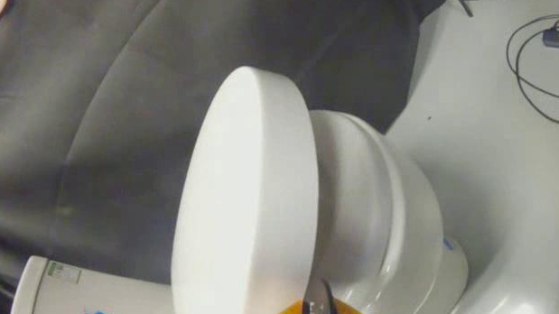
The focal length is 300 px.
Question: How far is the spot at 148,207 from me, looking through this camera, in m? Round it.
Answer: roughly 0.72 m

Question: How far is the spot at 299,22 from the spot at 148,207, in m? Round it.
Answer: roughly 0.64 m

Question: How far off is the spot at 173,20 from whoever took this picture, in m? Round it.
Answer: roughly 0.53 m

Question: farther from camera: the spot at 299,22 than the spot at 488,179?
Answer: yes

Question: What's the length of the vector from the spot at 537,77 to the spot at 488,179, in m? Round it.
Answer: roughly 0.32 m

